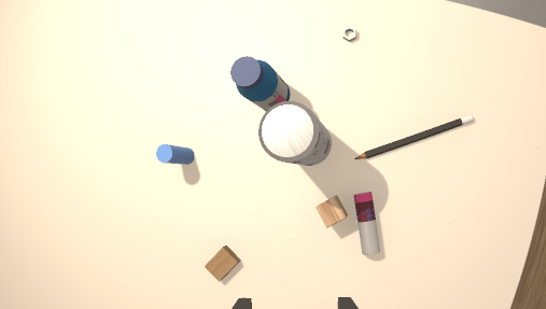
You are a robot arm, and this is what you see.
Question: The block at (332, 211) is how far from the camera? Tell me briefly.
Answer: Around 413 mm.

Question: How far is the can at (294, 135) from me, looking through this camera? Tell me briefly.
Answer: Depth: 325 mm.

Question: Give the depth of the pencil at (416, 137) relative to the camera. Tell me briefly.
Answer: It's roughly 420 mm from the lens.

